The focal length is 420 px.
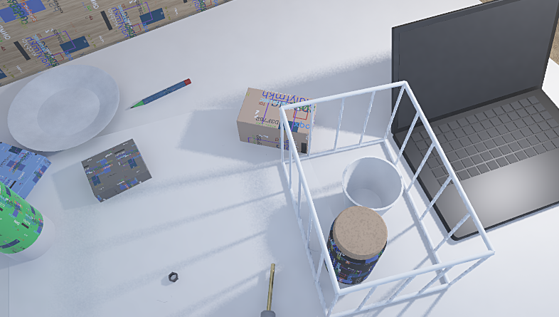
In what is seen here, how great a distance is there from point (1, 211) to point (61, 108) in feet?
1.00

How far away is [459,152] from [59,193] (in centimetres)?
69.3

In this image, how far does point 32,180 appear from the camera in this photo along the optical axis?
27.99 inches

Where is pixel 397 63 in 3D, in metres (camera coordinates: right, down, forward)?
(0.191, -0.154, 0.668)

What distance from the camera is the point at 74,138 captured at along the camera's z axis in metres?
0.76

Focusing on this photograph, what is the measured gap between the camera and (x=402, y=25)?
2.092 ft

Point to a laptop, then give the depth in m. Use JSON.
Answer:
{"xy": [487, 110], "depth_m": 0.767}

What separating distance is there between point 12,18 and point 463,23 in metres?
0.83

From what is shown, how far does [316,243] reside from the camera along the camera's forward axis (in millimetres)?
658

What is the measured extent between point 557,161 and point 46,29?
1.01m

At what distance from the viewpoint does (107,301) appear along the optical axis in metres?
0.62

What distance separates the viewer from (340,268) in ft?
1.87

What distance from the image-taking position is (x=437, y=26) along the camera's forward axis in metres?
0.65

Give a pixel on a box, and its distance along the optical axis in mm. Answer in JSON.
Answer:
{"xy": [116, 170], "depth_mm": 701}

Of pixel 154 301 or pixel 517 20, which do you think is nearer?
pixel 154 301

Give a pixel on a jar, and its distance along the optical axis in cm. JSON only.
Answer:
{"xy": [356, 243], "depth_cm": 52.0}

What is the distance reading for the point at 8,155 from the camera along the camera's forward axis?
2.382ft

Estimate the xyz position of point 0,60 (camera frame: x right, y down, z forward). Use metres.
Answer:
(-0.578, -0.202, 0.867)
